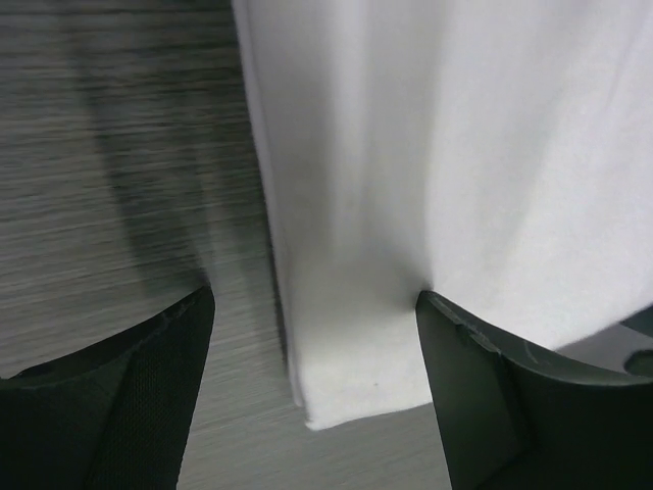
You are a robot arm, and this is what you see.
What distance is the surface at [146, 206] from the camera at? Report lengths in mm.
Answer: 126 mm
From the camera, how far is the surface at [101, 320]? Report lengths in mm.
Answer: 143 mm
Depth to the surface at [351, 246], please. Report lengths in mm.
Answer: 151 mm
